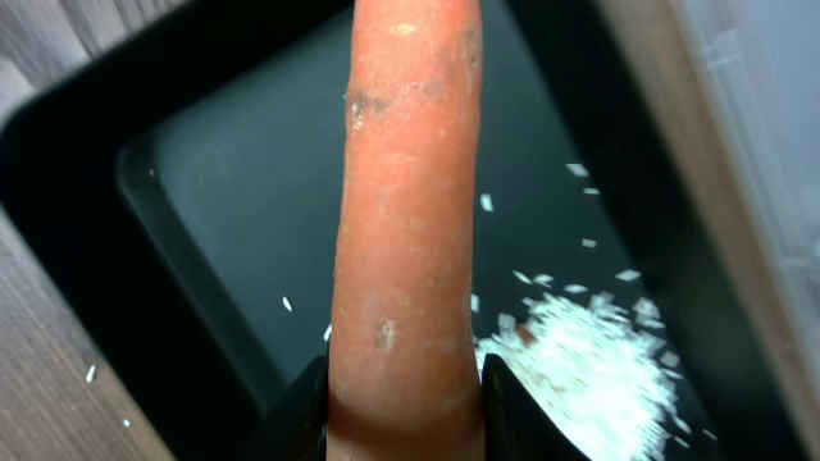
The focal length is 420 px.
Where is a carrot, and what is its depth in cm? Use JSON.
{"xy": [405, 415], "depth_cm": 7.2}
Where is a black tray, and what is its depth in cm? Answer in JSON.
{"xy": [172, 158], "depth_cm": 16.5}
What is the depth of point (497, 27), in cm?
15.7
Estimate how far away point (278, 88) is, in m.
0.160
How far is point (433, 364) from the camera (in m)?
0.074
